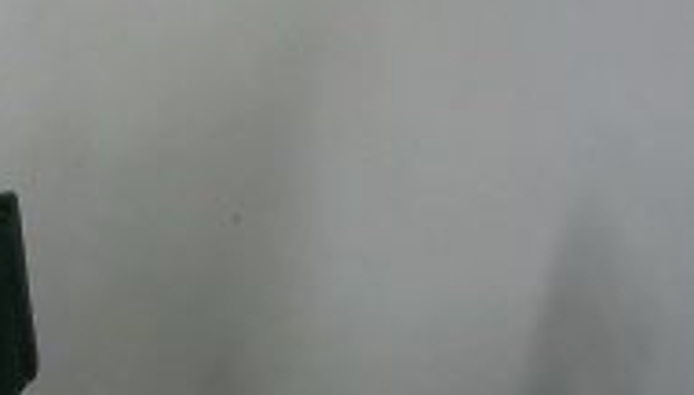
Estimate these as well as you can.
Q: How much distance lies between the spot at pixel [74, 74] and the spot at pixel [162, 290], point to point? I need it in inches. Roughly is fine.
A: 2
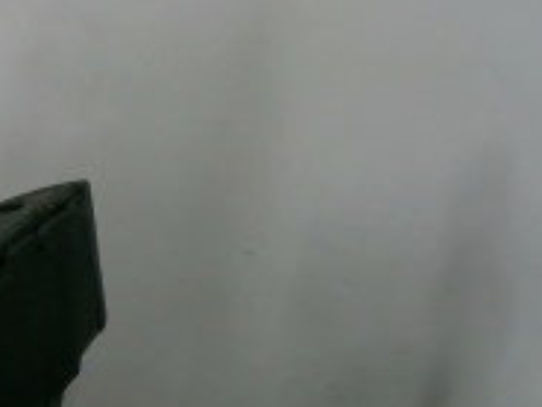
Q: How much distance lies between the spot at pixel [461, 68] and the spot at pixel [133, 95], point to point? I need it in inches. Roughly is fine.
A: 3
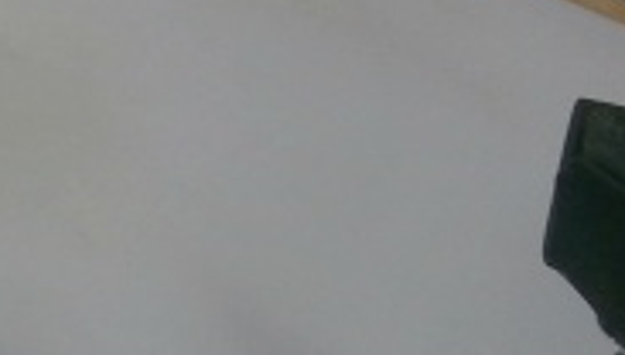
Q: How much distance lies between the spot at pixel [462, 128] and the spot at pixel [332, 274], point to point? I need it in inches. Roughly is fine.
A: 4
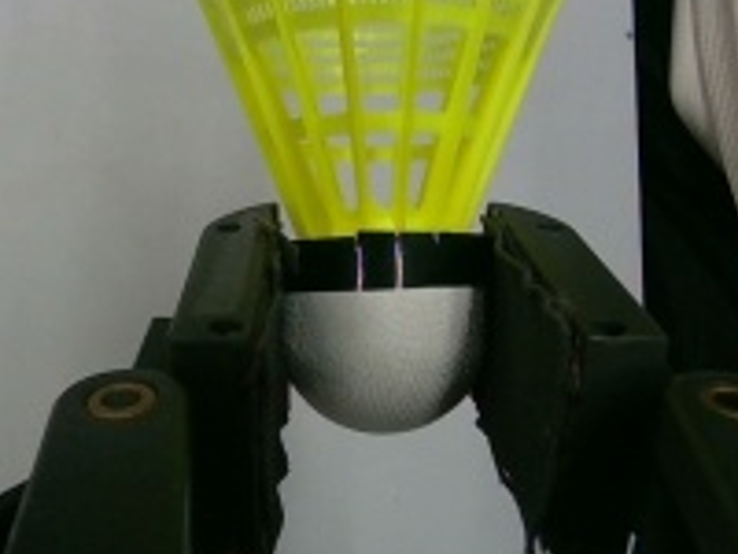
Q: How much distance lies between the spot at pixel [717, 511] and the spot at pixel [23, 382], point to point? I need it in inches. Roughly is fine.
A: 8
